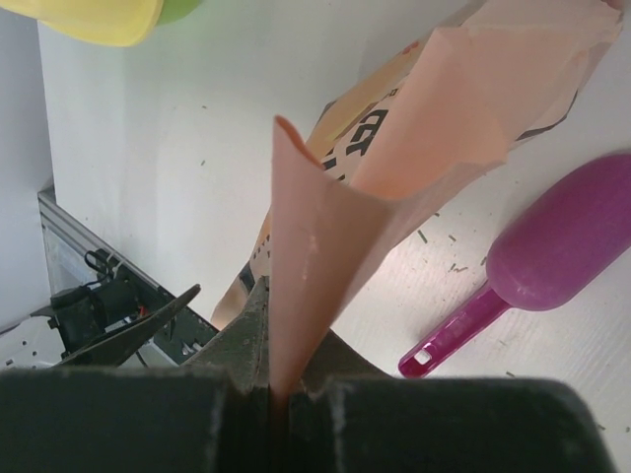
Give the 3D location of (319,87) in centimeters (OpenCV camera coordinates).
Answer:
(0.3, -12.9, 36.7)

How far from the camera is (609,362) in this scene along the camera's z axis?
1.006ft

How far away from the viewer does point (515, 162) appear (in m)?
0.301

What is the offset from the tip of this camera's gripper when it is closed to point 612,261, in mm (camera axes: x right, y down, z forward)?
(199, -1, 131)

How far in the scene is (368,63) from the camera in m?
0.337

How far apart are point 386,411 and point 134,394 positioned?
0.019m

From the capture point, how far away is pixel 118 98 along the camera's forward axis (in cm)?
53.5

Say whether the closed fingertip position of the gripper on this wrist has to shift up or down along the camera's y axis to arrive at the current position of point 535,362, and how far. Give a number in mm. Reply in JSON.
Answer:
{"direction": "down", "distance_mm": 79}

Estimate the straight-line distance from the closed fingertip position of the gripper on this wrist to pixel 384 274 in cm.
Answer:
25.1

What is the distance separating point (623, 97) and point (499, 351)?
0.198 meters

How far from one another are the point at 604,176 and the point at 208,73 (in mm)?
356

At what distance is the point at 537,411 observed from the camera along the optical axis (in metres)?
0.033

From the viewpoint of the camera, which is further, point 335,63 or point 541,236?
point 335,63

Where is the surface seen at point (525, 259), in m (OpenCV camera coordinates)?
(0.134, 0.015, 0.282)

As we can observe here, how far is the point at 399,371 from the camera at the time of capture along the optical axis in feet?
1.356

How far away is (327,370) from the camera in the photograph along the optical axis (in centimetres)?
7.5

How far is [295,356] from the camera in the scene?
0.080 metres

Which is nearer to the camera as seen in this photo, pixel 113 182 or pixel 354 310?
pixel 354 310

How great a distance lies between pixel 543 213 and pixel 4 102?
77.7 centimetres

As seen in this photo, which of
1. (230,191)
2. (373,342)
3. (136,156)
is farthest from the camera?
(136,156)

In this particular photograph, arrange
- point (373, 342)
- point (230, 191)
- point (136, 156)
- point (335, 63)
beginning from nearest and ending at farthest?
point (335, 63), point (373, 342), point (230, 191), point (136, 156)

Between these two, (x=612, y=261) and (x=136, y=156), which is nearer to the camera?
(x=612, y=261)

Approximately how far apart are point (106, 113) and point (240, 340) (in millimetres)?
577

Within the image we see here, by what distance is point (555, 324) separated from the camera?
31.9cm

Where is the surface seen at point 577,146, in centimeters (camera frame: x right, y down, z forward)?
(16.3, -5.7, 27.8)

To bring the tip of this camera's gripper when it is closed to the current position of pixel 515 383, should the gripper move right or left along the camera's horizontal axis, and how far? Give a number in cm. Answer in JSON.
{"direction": "right", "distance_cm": 2.9}

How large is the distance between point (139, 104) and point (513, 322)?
1.550 ft
